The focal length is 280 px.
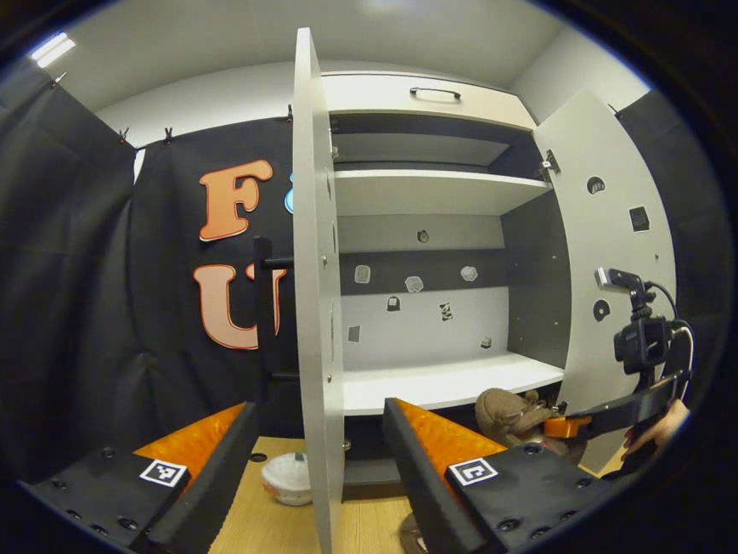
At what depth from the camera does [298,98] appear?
18.9 centimetres

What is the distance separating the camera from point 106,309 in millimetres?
553

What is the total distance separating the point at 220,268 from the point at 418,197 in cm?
68.1

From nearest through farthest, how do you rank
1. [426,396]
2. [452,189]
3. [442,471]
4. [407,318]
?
[442,471] < [426,396] < [452,189] < [407,318]

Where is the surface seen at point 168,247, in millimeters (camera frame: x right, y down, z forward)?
(-734, -131, 802)

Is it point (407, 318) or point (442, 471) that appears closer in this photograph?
point (442, 471)

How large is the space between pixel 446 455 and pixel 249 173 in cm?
105.0

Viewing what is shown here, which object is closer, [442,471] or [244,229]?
[442,471]

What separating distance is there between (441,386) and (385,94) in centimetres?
76.9

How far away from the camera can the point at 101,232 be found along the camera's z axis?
58.0cm

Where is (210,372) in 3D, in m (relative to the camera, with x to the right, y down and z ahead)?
(-0.569, 0.405, 0.815)

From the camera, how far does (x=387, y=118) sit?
0.56 meters

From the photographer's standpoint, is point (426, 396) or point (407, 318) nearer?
point (426, 396)

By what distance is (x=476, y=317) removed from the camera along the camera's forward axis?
788 mm

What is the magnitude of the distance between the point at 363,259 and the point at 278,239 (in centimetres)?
30.9

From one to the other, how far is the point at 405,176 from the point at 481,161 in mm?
475

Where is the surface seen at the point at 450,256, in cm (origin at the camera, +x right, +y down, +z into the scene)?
(24.8, -7.1, 79.5)

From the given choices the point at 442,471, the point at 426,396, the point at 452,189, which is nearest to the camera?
the point at 442,471

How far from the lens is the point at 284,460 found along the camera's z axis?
1.563 feet

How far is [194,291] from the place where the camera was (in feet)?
2.67

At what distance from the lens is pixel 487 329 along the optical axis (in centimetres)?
78.9

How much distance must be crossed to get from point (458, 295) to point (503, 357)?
0.26 m

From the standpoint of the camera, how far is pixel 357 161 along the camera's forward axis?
2.621 feet
